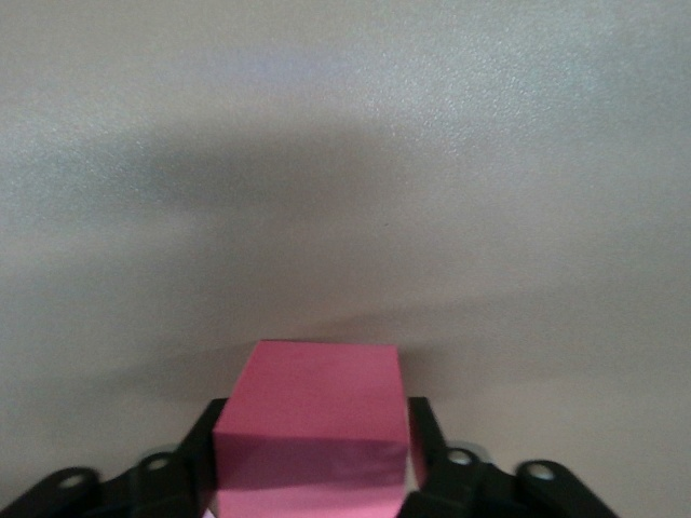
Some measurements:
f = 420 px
Q1. the depth at the spot at 603,270, in m?
A1. About 0.17 meters

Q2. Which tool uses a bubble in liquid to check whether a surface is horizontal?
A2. A spirit level

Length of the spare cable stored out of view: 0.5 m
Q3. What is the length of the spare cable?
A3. 0.5 m

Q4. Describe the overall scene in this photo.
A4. A pink block sits between the two black fingers of a gripper at the bottom of the view. Behind it is a plain, pale grey surface with a slight sheen and soft shadows. Nothing else stands out in the scene.

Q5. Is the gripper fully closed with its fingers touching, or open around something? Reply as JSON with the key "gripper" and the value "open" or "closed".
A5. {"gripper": "open"}

Q6. How far away does the red block at 319,394 sit from the point where this was shot, in m?
A6. About 0.14 meters

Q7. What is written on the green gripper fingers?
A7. The gripper fingers are black, not green, and no writing can be seen on them.

